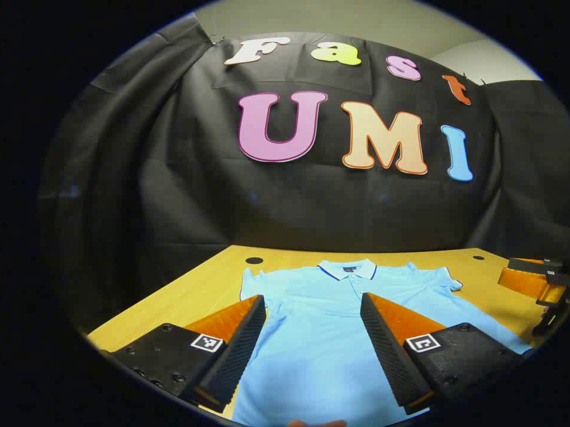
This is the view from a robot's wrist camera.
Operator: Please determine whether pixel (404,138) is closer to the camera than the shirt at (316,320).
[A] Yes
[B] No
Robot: [B]
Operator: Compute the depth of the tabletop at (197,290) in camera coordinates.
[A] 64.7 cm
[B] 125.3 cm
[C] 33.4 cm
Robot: [C]
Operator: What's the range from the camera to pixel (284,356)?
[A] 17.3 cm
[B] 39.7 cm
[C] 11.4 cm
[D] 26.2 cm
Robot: [A]
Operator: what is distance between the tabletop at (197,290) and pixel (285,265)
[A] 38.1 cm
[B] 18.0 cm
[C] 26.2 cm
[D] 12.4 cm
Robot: [C]
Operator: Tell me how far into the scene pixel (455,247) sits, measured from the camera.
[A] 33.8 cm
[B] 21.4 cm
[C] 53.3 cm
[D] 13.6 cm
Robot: [C]
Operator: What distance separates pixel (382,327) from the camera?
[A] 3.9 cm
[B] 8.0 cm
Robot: [B]
